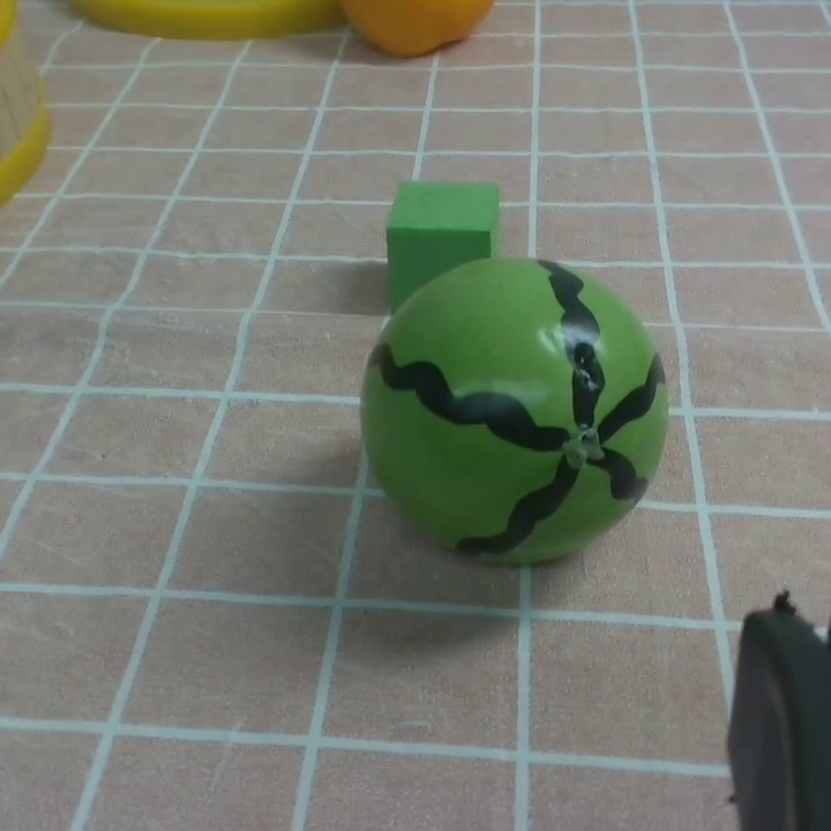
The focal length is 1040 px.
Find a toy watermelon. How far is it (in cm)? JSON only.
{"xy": [514, 379], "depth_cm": 23.4}
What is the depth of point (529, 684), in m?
0.258
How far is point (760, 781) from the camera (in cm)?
8.7
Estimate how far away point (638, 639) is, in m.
0.267
